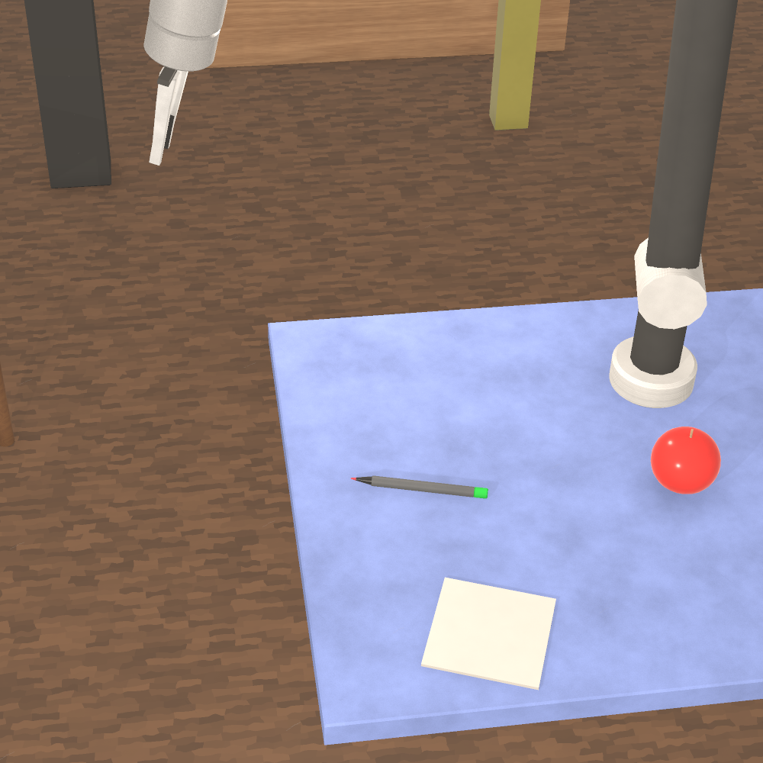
Input: Judging from the image, how far is the tile located at column 490, row 633 from the pen located at column 424, row 486? [centimetres] No need to be exact.
Output: 20 cm
Input: Could you estimate how far the tile located at column 490, row 633 is from the camera? [centimetres] No need to be exact.
Output: 141 cm
Input: what is distance of the spot at pixel column 143, row 56 to the camera
[centimetres] No need to be exact.
Output: 351 cm
Input: The spot at pixel column 636, row 659 — depth? [centimetres] No need to be exact.
Output: 140 cm
Input: Is the pen located at column 424, row 486 at a shallower depth than the spot at pixel column 500, row 729?
Output: Yep
Input: Report the point-to-point distance between the spot at pixel column 500, row 729 and the spot at pixel column 636, row 659. [centimetres] No need to be exact.
Output: 74 cm
Input: Range to the spot at pixel column 464, row 645? [centimetres] No need to be exact.
Output: 140 cm
